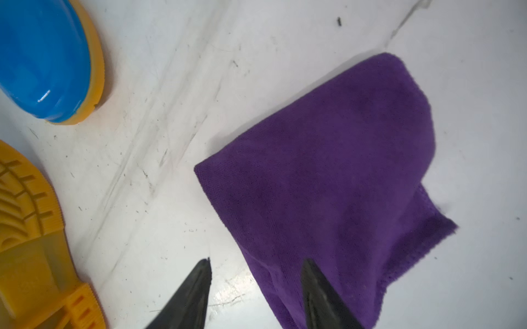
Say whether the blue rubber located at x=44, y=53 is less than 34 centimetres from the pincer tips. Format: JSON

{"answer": true}

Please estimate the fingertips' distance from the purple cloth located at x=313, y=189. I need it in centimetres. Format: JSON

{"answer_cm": 5.8}

